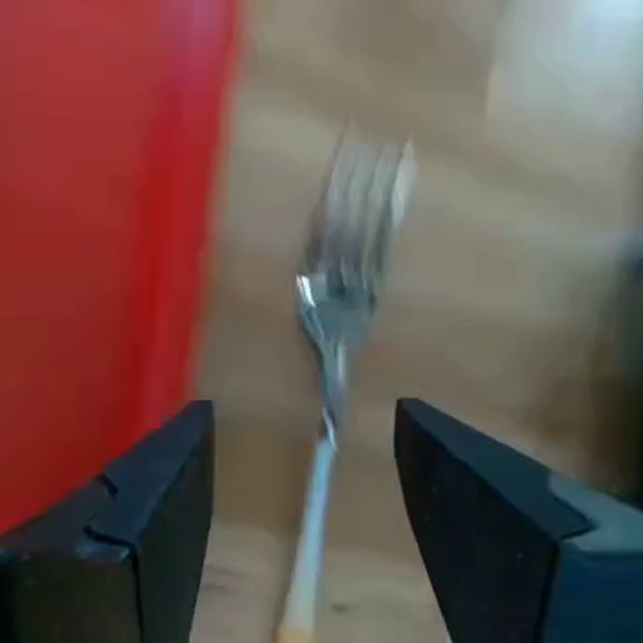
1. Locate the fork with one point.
(338, 306)
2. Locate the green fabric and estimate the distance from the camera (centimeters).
No green fabric in view, so I can't say.
